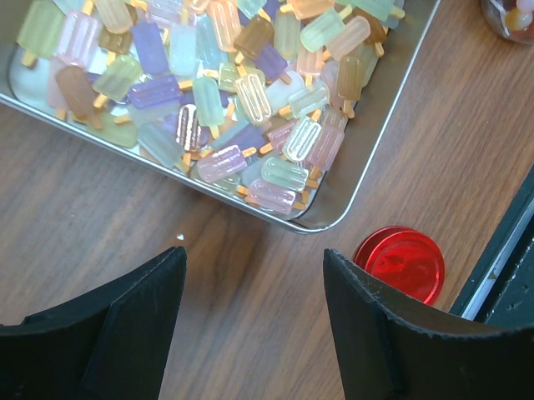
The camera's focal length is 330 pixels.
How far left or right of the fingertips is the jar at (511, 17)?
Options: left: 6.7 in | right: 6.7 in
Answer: right: 6.7 in
